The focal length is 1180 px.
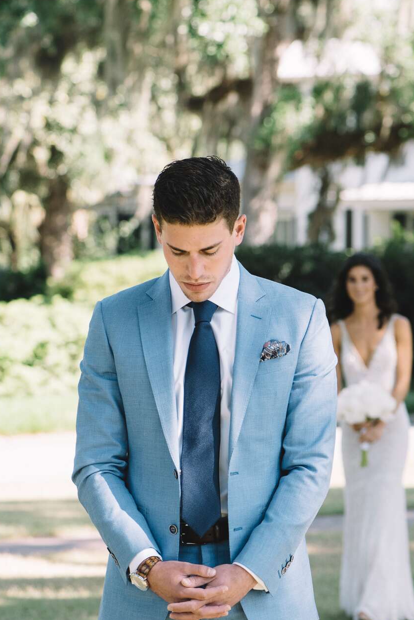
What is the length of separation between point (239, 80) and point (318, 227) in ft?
21.8

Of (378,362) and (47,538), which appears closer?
(378,362)

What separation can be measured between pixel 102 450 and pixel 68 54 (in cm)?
2037

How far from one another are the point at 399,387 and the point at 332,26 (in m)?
12.2

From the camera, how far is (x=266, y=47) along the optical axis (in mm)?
18587

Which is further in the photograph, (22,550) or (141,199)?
(141,199)

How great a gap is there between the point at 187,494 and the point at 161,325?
419mm

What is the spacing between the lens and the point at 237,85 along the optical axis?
21.0 meters

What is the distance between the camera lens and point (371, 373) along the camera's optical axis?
7.15 metres

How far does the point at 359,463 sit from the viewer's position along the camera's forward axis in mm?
7198

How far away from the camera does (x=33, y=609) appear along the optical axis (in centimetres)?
702

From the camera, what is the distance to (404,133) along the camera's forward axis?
25238mm

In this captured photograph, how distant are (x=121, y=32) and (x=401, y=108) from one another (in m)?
9.01

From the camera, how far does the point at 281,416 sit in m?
2.86

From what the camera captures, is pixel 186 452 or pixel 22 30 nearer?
pixel 186 452

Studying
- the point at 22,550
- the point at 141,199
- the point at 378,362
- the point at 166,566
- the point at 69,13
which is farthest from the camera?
the point at 141,199

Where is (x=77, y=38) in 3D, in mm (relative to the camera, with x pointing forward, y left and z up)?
(21905, 2370, 4970)

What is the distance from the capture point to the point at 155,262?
77.2ft

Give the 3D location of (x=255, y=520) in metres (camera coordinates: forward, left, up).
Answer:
(2.79, -0.12, -0.50)

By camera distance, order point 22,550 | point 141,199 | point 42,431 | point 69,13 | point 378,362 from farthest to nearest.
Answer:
point 141,199 → point 69,13 → point 42,431 → point 22,550 → point 378,362

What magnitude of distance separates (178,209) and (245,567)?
2.74 ft

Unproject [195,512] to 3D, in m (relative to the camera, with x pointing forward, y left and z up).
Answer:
(2.82, 0.03, -0.48)

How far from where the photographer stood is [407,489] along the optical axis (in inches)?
453
